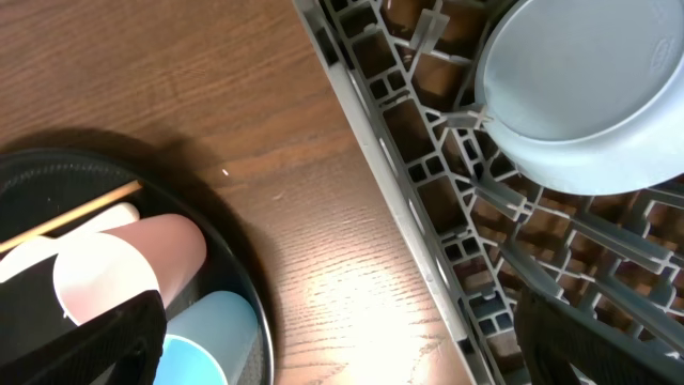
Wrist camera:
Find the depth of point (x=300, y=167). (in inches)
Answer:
Somewhere near 11.2 in.
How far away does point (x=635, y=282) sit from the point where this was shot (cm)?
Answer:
26.0 cm from the camera.
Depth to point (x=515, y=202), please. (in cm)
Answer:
Maybe 18.1 cm.
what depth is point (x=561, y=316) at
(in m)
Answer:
Estimated at 0.078 m.
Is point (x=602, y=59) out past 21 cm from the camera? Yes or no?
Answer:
no
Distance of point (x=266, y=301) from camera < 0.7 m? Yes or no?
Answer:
yes
